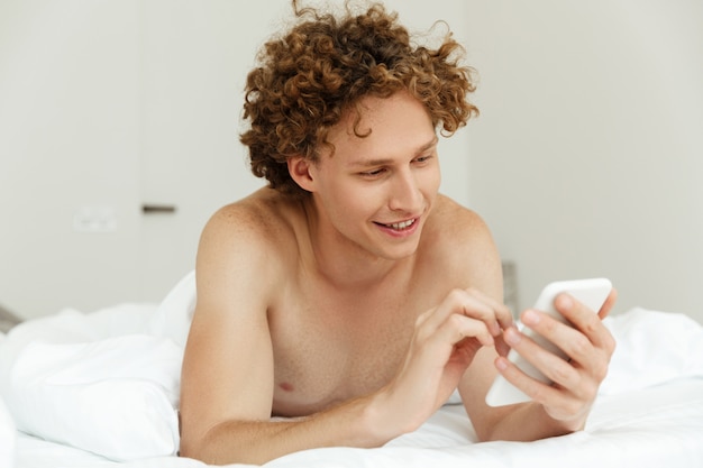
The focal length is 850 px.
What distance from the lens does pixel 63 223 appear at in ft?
12.5

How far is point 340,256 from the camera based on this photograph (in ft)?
5.43

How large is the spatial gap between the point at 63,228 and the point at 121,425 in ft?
8.99

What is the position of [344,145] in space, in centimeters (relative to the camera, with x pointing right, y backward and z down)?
(-1, -146, -15)

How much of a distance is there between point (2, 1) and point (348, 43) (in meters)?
2.85

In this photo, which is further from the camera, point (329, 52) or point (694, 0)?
point (694, 0)

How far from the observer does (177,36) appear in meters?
3.97

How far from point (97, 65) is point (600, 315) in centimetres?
322

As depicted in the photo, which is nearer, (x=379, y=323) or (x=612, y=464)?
(x=612, y=464)

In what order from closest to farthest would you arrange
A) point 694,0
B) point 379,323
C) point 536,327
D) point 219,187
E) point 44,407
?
point 536,327
point 44,407
point 379,323
point 694,0
point 219,187

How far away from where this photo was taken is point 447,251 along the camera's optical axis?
161 cm

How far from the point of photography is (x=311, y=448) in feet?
3.88

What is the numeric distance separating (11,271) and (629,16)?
279 cm

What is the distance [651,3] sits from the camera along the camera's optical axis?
323 cm

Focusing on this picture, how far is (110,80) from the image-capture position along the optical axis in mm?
3822

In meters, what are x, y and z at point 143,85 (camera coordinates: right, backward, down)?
(-0.96, -3.91, -0.68)

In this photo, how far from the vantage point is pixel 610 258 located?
11.3 ft

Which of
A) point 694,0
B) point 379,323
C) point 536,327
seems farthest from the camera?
point 694,0

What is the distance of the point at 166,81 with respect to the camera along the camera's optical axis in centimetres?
395

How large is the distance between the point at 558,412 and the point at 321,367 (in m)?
0.63

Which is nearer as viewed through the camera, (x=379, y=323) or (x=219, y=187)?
(x=379, y=323)

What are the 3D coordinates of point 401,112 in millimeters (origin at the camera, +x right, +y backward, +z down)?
(84, -1438, -205)

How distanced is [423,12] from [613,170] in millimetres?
1700
